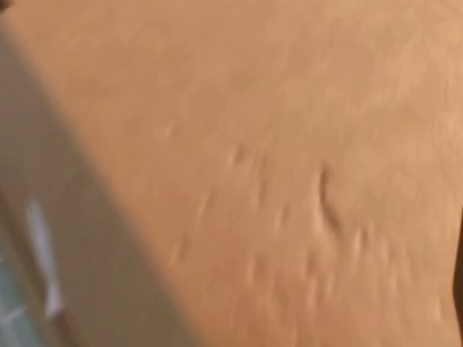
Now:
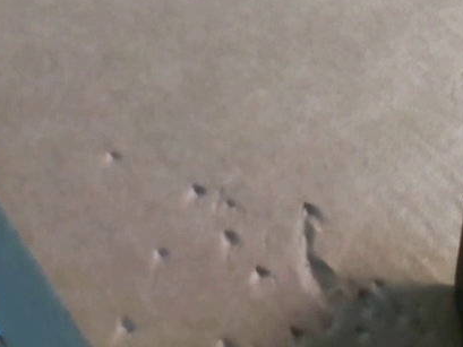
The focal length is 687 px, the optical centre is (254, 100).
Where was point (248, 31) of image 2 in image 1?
[283, 36]
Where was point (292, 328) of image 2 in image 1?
[308, 250]
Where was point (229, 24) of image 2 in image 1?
[268, 30]
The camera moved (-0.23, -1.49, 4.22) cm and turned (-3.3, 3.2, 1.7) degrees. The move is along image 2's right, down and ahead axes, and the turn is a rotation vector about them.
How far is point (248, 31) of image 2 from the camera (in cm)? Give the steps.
Match in image 1: (283, 36)
Lens distortion: small
Corrected for the turn = (283, 36) rotated by (3.3, -3.2, -1.7) degrees = (242, -4)
Shift in y = -4 - 31 = -35 px
Pixels from centre = -4 - 100 = -104 px
Depth = (focal length * move down - pixels from centre * move ahead) / shift = (687 * (-1.49) - (-104) * 4.22) / (-35) = (-1023.63 - (-438.88)) / (-35) = -584.75 / (-35) = 16.7 cm
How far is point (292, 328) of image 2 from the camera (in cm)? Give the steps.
Match in image 1: (308, 250)
Lens distortion: small
Corrected for the turn = (308, 250) rotated by (3.3, -3.2, -1.7) degrees = (273, 208)
Shift in y = 208 - 328 = -120 px
Pixels from centre = 208 - 100 = 108 px
Depth = (focal length * move down - pixels from centre * move ahead) / shift = (687 * (-1.49) - 108 * 4.22) / (-120) = (-1023.63 - 455.76) / (-120) = -1479.39 / (-120) = 12.3 cm
